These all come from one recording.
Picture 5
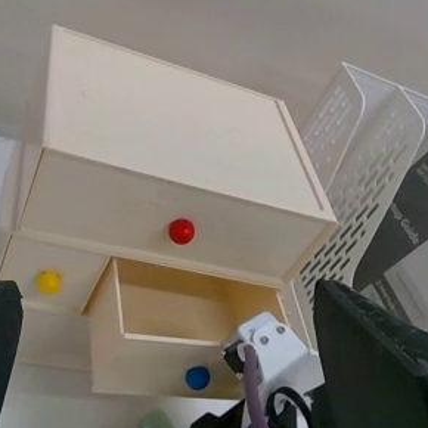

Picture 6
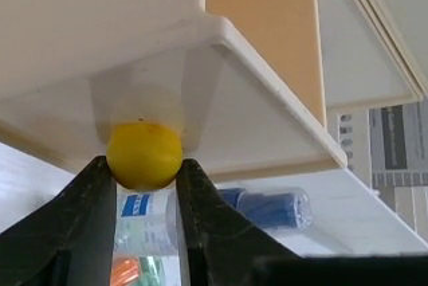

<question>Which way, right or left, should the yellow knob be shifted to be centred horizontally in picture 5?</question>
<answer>right</answer>
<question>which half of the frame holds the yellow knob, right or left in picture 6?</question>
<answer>left</answer>
